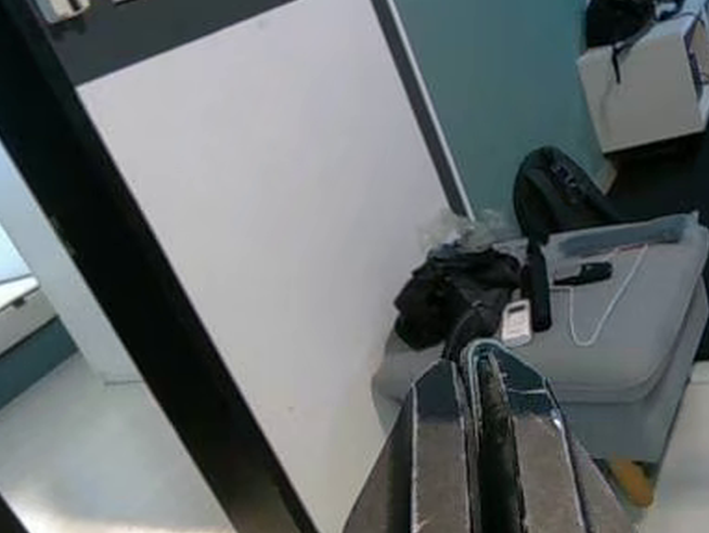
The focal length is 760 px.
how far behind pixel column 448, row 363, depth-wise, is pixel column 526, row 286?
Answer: About 110.5 cm.
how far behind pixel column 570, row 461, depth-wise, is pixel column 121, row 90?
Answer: About 91.8 cm.
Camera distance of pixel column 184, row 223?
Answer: About 103.3 cm.
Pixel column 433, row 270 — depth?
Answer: About 121.7 cm.
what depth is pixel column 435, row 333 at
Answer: About 118.8 cm.
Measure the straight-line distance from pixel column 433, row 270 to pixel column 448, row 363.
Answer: About 112.0 cm.
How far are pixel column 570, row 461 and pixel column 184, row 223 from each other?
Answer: About 98.8 cm.
